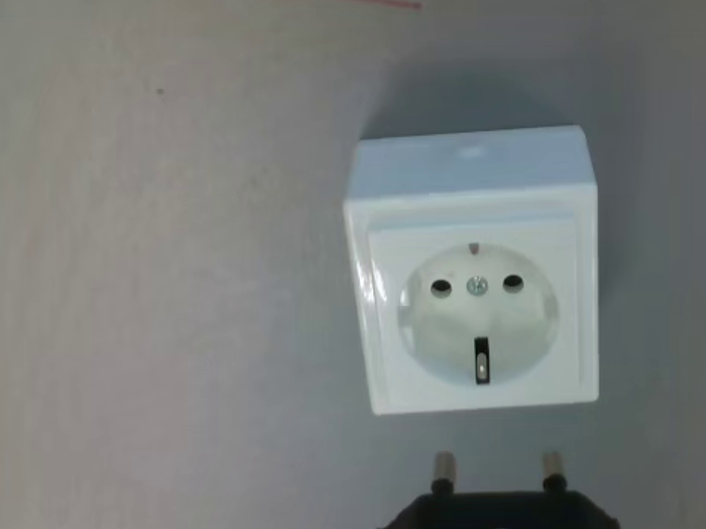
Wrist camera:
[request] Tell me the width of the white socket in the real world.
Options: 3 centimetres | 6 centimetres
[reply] 6 centimetres
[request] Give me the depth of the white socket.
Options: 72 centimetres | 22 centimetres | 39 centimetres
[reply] 22 centimetres
